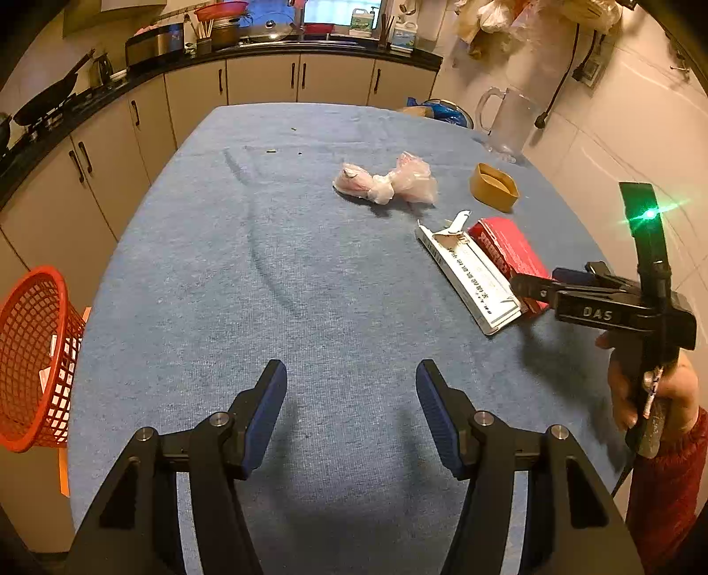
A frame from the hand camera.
[request] the spot at x=342, y=348 or the white box near x=469, y=274 nearer to camera
[reply] the spot at x=342, y=348
[request] what is distance of the red packet near x=509, y=252 to the camera
(Unit: centimetres)
[reply] 22.7 centimetres
[request] Report the depth value at the crumpled pink plastic bag near x=385, y=179. (Unit: centimetres)
[reply] 24.0 centimetres
[request] If you measured from the camera, would the tan lid near x=494, y=186 or the spot at x=530, y=327 be closer?
[reply] the spot at x=530, y=327
[request] Who's closer to the camera, the spot at x=362, y=100 or the spot at x=366, y=314?
[reply] the spot at x=366, y=314
[request] farther from camera: the spot at x=338, y=311 than the spot at x=498, y=128? (Y/N)
[reply] N
